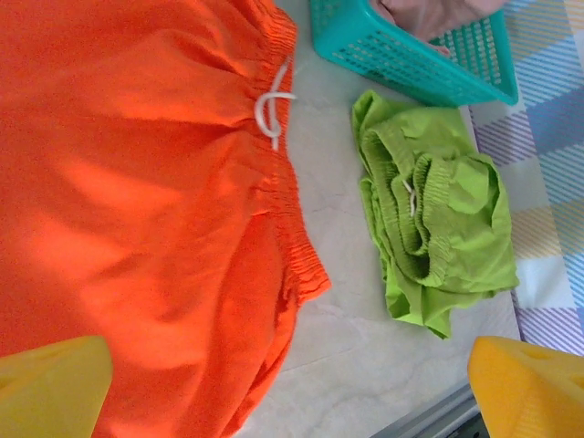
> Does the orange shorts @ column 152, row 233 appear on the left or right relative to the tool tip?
left
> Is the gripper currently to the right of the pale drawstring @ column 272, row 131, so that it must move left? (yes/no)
yes
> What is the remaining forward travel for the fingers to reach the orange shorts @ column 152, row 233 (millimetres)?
151 mm
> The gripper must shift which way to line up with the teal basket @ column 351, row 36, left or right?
right
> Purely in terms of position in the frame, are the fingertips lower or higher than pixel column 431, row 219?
lower
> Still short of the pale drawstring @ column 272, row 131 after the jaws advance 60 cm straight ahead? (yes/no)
no
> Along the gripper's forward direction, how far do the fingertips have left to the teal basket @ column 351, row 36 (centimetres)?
36.0 cm
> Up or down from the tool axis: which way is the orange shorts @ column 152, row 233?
down
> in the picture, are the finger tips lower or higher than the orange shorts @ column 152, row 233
lower
